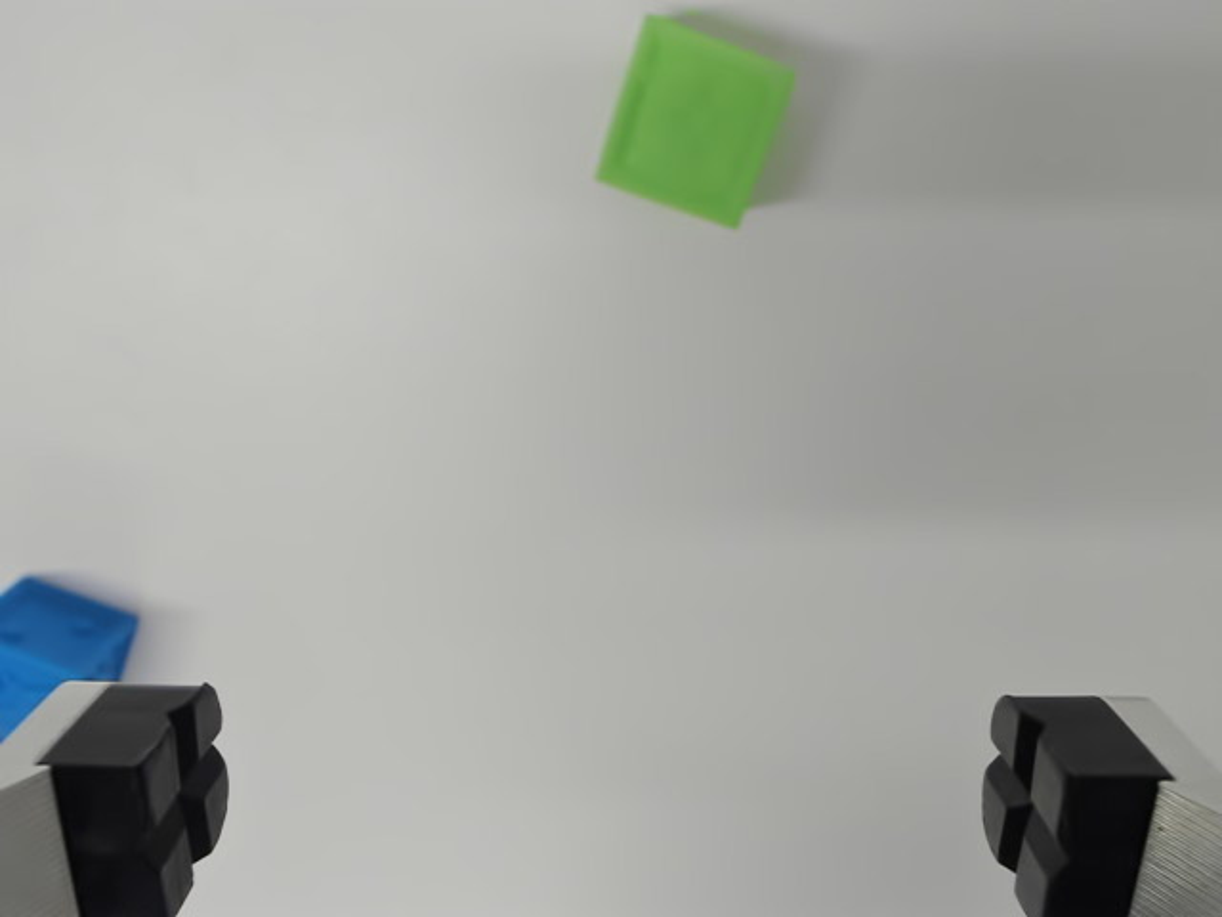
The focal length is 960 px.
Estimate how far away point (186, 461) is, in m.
0.419
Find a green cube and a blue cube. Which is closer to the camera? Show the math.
Green cube: pixel (701, 104), depth ≈ 32.9 cm
Blue cube: pixel (62, 639), depth ≈ 41.6 cm
Compare the depths: 32.9 < 41.6
Closer to the camera: green cube
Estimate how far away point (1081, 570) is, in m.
0.437
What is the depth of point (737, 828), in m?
0.481
